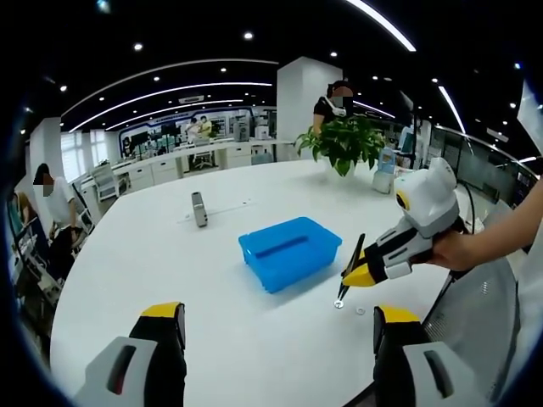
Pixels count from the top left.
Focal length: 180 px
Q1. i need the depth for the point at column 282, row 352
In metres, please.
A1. Approx. 0.193 m

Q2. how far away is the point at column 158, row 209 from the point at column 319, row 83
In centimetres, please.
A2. Approx. 280.4 cm

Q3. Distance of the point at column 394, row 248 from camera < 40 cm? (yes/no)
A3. Yes

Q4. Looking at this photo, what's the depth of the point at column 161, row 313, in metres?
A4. Approx. 0.074 m

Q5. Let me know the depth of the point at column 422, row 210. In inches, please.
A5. Approx. 5.7 in

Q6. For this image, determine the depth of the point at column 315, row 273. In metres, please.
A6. Approx. 0.326 m

